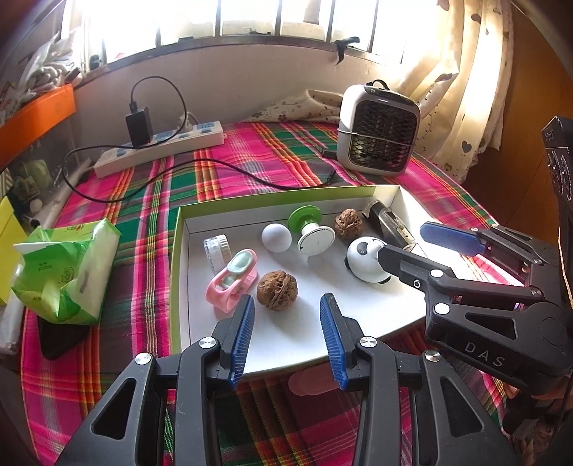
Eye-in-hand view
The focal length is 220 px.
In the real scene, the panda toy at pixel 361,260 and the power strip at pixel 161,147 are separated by 35.2cm, point to point.
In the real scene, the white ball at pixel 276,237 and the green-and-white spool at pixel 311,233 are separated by 3.0cm, point to point.
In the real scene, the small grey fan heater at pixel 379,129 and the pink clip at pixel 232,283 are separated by 26.9cm, point to point.
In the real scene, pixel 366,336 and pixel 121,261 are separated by 21.9cm, point to point.
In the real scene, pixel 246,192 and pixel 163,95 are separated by 37.8cm, point to point.
